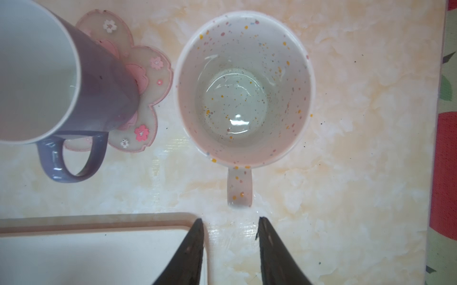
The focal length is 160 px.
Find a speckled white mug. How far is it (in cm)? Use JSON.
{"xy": [245, 81], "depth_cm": 19.6}
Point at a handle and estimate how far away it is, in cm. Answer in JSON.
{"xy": [238, 176], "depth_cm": 11.4}
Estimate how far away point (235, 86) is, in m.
0.20
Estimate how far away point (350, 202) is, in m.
0.22
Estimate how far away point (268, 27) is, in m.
0.10
